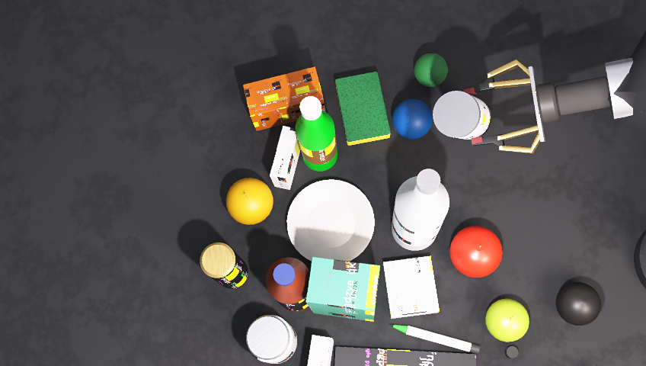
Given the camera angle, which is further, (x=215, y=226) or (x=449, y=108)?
(x=215, y=226)

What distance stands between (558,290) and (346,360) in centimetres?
35.7

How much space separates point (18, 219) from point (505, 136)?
818 mm

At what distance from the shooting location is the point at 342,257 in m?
1.241

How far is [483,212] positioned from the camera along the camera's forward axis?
49.71 inches

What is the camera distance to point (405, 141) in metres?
1.302

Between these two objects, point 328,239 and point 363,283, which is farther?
point 328,239

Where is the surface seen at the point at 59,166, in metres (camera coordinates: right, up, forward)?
(-0.455, 0.028, 1.325)

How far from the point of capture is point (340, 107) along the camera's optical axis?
1.311 metres

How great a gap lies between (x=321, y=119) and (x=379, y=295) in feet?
1.030

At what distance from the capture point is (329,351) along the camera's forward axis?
1148 mm

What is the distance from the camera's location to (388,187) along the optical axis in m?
1.282

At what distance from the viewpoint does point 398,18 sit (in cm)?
136.1

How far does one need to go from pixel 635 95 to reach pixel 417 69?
1.217ft

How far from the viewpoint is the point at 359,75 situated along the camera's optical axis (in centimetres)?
131.0

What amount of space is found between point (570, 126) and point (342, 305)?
1.716ft

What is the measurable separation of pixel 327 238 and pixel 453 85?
13.60 inches

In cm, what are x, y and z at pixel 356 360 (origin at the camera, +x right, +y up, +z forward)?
(5.2, -27.6, 119.5)

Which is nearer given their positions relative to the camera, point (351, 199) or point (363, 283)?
point (363, 283)

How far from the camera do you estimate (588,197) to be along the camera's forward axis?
1259 mm

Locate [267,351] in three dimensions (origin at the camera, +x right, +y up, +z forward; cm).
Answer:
(-8.2, -24.6, 112.0)
